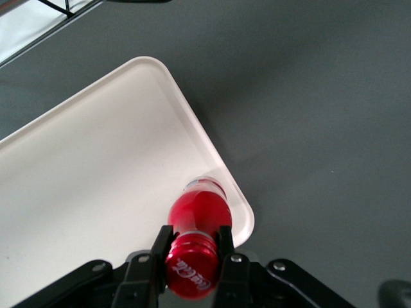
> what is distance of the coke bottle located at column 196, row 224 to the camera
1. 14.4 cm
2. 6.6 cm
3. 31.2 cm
1
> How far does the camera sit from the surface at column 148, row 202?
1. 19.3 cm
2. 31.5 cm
2
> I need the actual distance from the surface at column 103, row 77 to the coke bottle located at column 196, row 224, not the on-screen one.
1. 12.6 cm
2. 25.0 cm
2
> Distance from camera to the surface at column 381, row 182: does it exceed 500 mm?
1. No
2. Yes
1
